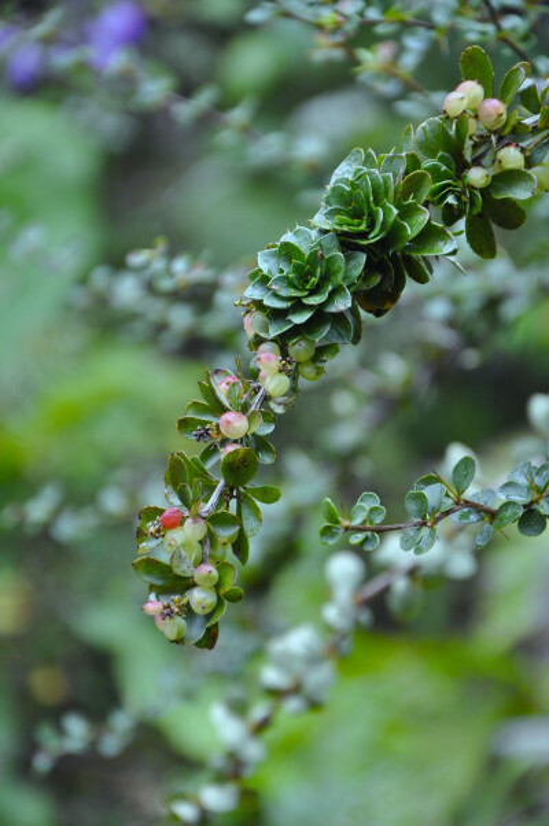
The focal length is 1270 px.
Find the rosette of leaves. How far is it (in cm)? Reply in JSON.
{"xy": [308, 286], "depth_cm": 27.9}
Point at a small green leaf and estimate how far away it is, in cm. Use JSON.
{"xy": [478, 69], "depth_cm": 29.5}
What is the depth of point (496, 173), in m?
0.287
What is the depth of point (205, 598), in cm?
27.4
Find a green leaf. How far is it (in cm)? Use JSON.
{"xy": [161, 575], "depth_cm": 27.9}
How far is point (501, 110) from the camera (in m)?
0.283
